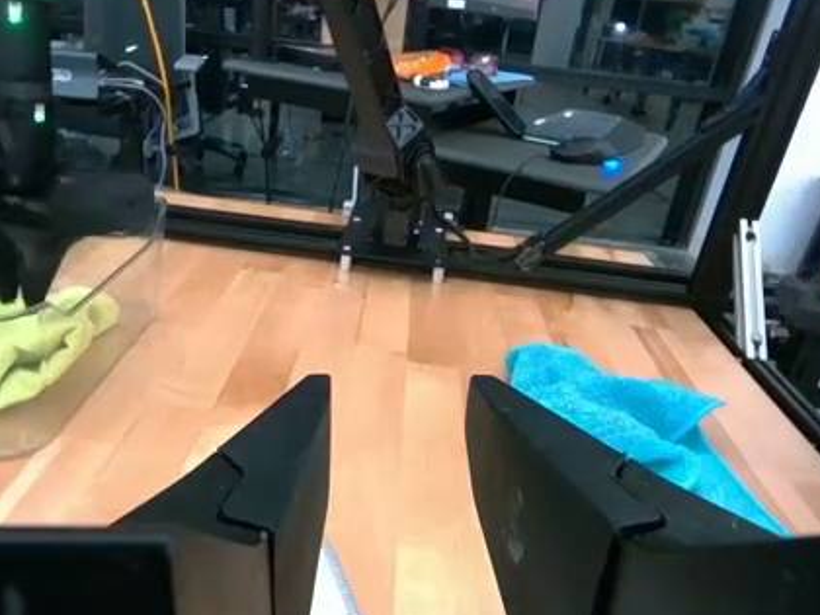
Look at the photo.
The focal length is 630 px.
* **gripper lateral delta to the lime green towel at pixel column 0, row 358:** Left 22 cm
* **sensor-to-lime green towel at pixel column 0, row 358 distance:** 38 cm
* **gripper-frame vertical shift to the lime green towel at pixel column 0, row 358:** Down 11 cm
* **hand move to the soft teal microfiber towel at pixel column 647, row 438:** Right 18 cm, then down 16 cm, then forward 25 cm
